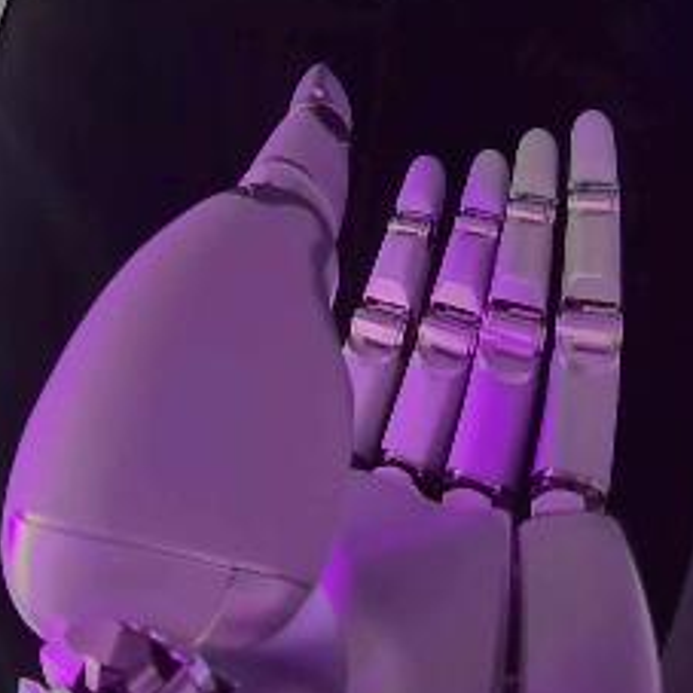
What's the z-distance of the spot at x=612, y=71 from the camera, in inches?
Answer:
It's about 15.8 in away.
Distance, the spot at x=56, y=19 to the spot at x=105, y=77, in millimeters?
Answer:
Just about 344 mm.
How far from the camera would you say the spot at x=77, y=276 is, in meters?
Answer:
It's roughly 0.604 m from the lens.
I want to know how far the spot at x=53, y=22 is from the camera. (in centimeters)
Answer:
Maybe 72.0 cm.
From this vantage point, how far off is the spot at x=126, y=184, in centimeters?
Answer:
Looks like 58.9 cm.
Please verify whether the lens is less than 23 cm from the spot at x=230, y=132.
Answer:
no
